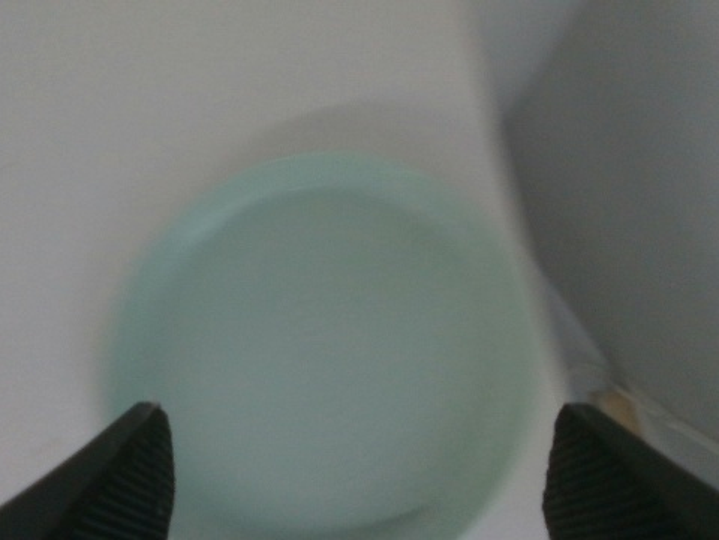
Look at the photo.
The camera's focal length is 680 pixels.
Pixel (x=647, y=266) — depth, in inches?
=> Approximately 21.0 in
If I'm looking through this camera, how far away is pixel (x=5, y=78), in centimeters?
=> Approximately 32.9 cm
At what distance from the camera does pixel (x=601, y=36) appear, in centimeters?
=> Approximately 48.1 cm
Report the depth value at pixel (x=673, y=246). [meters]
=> Approximately 0.488 m
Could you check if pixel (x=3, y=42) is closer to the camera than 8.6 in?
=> No
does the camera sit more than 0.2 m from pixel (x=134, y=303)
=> Yes
